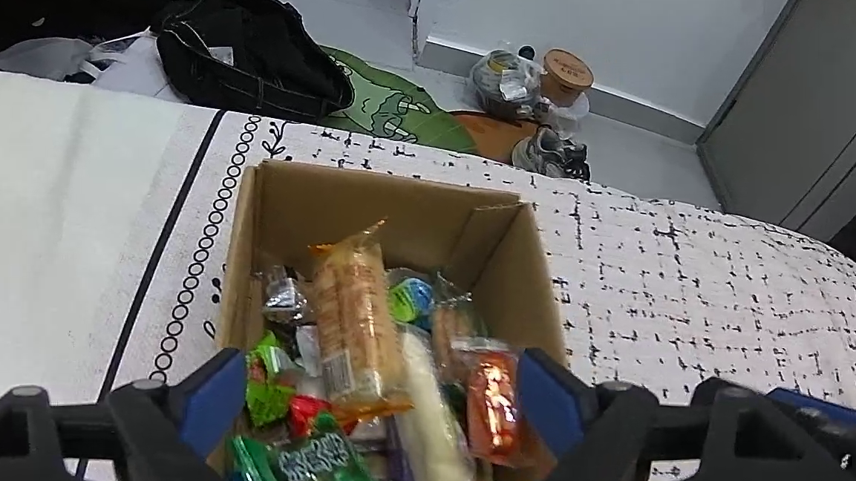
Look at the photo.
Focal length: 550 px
**Turning the camera which way, right or left, would succeed in moving the cardboard box at [272, 206] toward the centre of the frame?**
Left.

**If only the right half of the picture were kept, would the part of the cardboard box at [272, 206] be cropped out?**
Yes.

